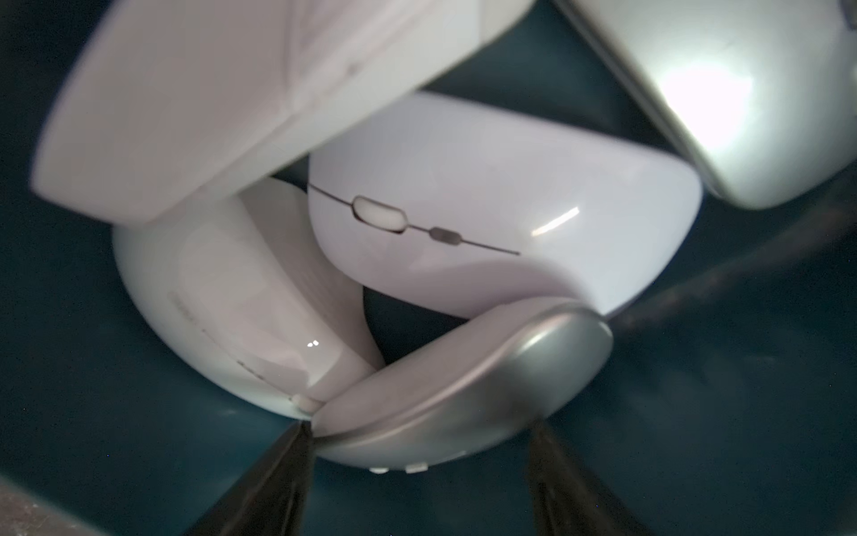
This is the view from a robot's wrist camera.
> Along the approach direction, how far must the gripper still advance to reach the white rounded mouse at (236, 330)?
The white rounded mouse at (236, 330) is 0.006 m ahead.
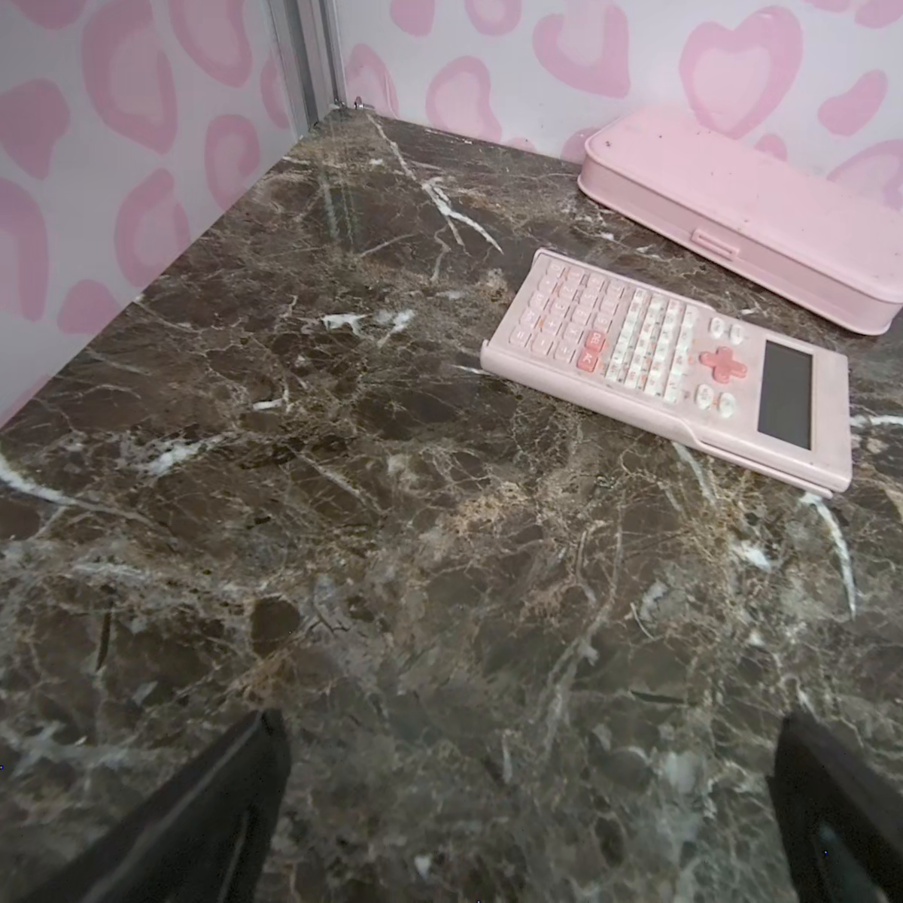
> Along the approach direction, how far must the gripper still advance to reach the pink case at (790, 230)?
The pink case at (790, 230) is 0.236 m ahead.
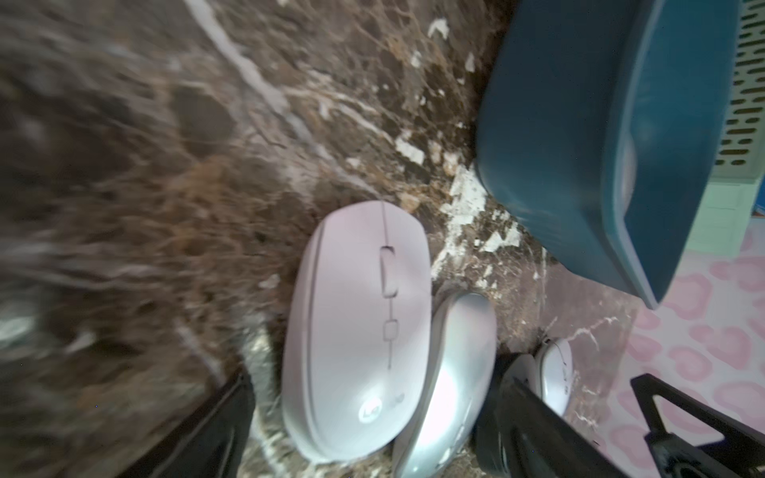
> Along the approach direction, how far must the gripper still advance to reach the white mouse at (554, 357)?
The white mouse at (554, 357) is 0.111 m ahead.
